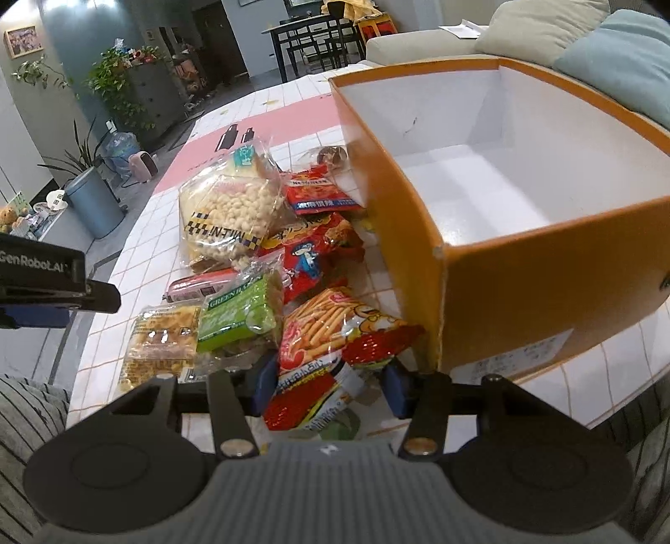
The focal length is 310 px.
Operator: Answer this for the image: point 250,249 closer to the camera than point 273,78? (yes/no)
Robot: Yes
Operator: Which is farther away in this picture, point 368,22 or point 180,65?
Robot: Point 180,65
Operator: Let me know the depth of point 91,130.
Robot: 5.6 ft
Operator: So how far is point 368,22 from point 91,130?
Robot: 8.2 ft
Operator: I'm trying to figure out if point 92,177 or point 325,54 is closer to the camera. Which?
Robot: Point 92,177
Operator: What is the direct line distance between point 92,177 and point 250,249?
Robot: 5.9 ft
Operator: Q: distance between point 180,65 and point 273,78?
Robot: 6.6 ft
